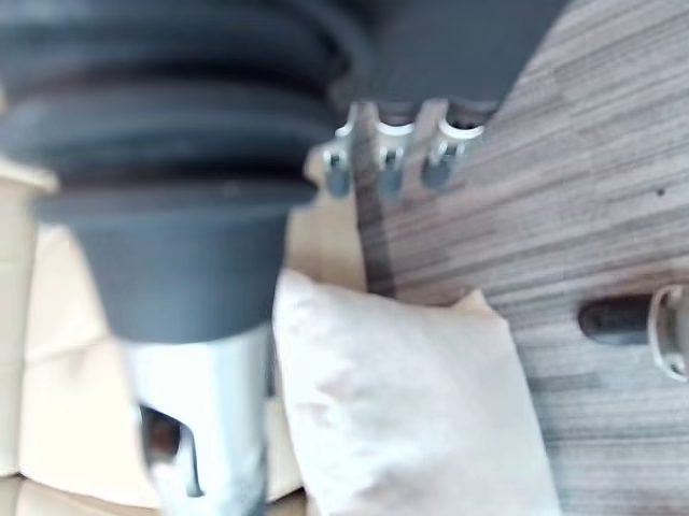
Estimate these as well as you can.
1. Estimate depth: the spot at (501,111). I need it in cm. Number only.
53.5
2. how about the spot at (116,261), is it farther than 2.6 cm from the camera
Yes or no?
Yes
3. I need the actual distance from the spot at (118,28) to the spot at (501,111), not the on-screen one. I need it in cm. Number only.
62.4
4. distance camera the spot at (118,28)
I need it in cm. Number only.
4.0
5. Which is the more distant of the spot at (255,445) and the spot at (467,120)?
spot at (467,120)
